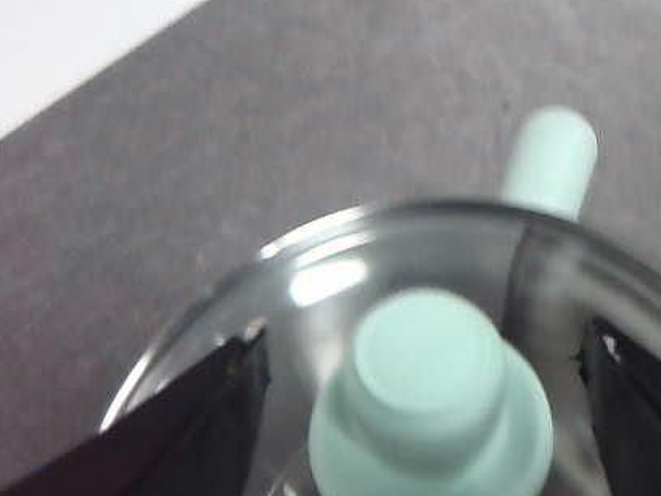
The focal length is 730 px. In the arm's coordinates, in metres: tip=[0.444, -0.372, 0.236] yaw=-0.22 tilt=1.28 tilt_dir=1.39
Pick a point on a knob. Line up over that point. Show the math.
Knob: pixel (431, 419)
Where the gripper would land: (443, 398)
Gap right in the picture ≈ -0.002 m
Gap up in the picture ≈ -0.003 m
Picture right, in the arm's axes = (cos(yaw), sin(yaw)) = (cos(-0.22), sin(-0.22)) = (0.976, -0.218)
Picture up, in the arm's axes = (-sin(yaw), cos(yaw)) = (0.218, 0.976)
Move = gap right · picture right + gap up · picture up = -0.002 · (0.976, -0.218) + (-0.003) · (0.218, 0.976) = (-0.003, -0.002) m
Target = tip + move = (0.444, -0.372) + (-0.003, -0.002) = (0.441, -0.374) m
Distance to move = √((-0.003)² + (-0.002)²) = 0.004 m
Lined up to begin with (within 0.02 m)? 0.004 < 0.02, so yes
